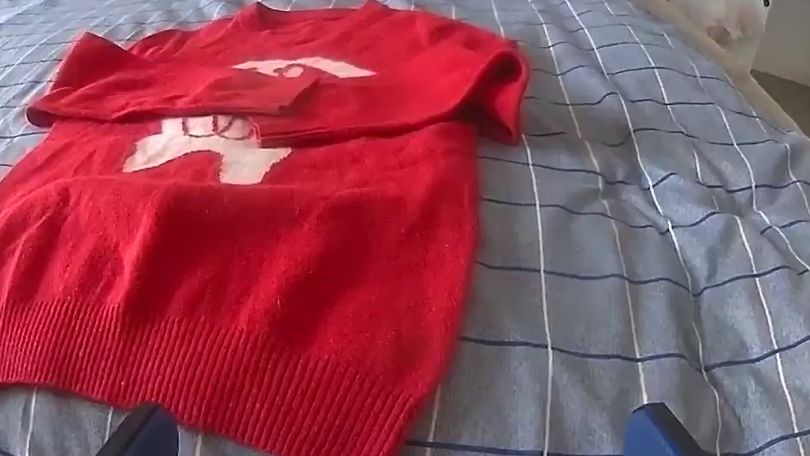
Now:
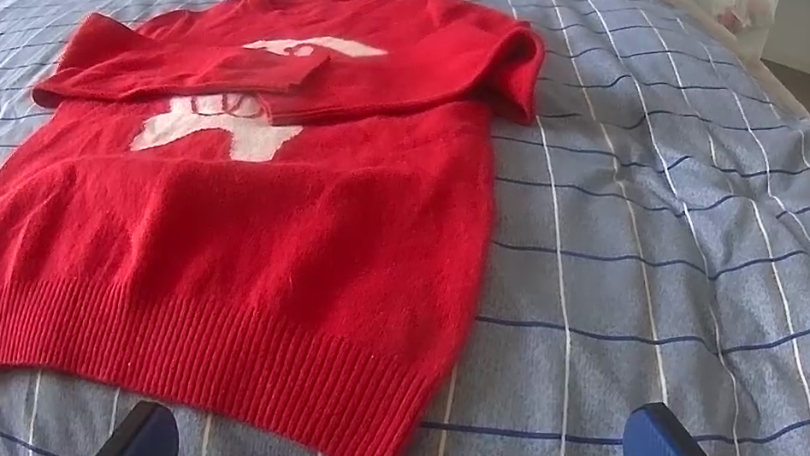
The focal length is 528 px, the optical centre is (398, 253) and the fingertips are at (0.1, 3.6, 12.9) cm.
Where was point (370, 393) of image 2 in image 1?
[356, 412]
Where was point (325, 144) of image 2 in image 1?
[313, 165]
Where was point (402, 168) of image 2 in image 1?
[389, 189]
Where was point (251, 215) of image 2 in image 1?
[240, 236]
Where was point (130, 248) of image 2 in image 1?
[123, 269]
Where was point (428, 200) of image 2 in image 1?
[415, 221]
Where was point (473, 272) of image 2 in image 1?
[458, 292]
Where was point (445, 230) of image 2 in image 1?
[430, 251]
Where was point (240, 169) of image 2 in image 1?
[230, 192]
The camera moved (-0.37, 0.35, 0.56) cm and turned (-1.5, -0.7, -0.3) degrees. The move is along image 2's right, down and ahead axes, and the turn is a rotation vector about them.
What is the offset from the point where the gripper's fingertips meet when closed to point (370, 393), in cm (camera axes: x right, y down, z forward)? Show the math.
Match in image 1: (356, 412)
Lens distortion: small
Without the rotation = (356, 412) rotated by (1.5, 0.7, 0.3) degrees = (362, 397)
Shift in x = 362 − 370 = -8 px, too small to triangulate
Depth ≈ 20.4 cm
Right of the camera ≈ -1.1 cm
Down from the camera ≈ 5.6 cm
From the fingertips = (right, down, depth) − fingertips = (-1.1, 5.6, 20.4) − (0.1, 3.6, 12.9) = (-1.2, 2.0, 7.5) cm
Between the fingers? no
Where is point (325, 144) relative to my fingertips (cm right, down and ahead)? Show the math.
Match in image 1: (313, 165)
Lens distortion: small
Without the rotation = (313, 165) rotated by (1.5, 0.7, 0.3) degrees = (320, 150)
Shift in y = 150 − 144 = 6 px, too small to triangulate
Depth ≈ 31.2 cm
Right of the camera ≈ -4.4 cm
Down from the camera ≈ -6.6 cm
From the fingertips = (right, down, depth) − fingertips = (-4.4, -6.6, 31.2) − (0.1, 3.6, 12.9) = (-4.5, -10.2, 18.3) cm
Between the fingers? no
